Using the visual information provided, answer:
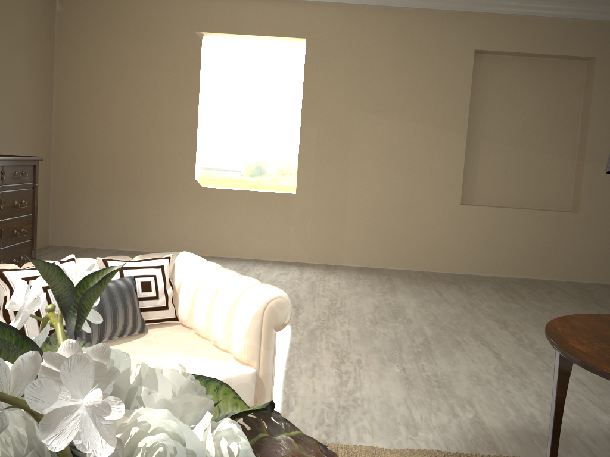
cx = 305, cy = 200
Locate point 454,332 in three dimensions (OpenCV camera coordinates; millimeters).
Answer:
(840, 747, 2968)

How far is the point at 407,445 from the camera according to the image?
1743 millimetres

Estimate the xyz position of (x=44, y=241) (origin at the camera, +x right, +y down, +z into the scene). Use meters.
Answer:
(-2.28, 0.36, 4.61)

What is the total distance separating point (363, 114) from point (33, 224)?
8.85 ft

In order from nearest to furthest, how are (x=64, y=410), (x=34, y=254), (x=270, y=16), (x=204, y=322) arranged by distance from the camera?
(x=64, y=410), (x=204, y=322), (x=34, y=254), (x=270, y=16)

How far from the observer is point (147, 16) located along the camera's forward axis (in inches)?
178

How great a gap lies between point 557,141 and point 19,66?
451cm

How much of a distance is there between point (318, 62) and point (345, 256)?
5.59 ft

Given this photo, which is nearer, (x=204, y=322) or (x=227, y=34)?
(x=204, y=322)

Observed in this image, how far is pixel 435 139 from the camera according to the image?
15.0 ft

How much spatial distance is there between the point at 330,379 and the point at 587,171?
345cm

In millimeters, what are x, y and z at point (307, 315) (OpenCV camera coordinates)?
(16, 680, 3120)

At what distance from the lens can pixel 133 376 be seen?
0.57m

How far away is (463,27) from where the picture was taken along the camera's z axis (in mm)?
4488

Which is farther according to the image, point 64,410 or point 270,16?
point 270,16

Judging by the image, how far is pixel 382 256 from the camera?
4654 mm

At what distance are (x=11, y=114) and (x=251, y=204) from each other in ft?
6.51

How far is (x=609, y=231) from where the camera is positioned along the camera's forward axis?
15.1 feet

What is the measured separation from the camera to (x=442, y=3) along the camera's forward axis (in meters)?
4.45

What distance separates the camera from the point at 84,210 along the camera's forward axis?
4.67 meters

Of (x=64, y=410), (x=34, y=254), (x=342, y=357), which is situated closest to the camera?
(x=64, y=410)

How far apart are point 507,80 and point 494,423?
3491 millimetres
